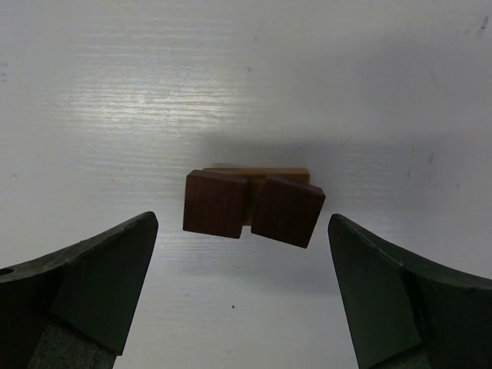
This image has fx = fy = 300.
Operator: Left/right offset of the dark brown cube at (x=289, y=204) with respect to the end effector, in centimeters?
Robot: To line the gripper up with the dark brown cube at (x=289, y=204), it needs to move 2.4 cm right.
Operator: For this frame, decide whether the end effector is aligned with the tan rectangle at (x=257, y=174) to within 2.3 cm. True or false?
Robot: true
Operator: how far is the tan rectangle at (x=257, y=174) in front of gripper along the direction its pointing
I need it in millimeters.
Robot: In the pointing direction, the distance still to close between the jaws and the tan rectangle at (x=257, y=174) is 26 mm.
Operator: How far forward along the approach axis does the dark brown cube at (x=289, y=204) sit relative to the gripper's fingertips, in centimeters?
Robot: Along where the gripper points, the separation between its tips and the dark brown cube at (x=289, y=204) is 0.6 cm.
